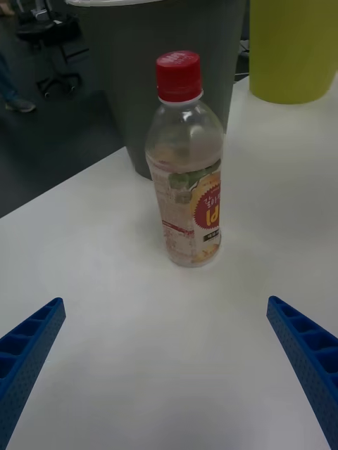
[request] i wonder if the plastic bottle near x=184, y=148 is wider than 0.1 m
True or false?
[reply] false
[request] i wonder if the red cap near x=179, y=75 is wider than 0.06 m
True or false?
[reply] false
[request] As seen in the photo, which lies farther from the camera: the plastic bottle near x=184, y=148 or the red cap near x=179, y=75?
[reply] The plastic bottle, by depth.
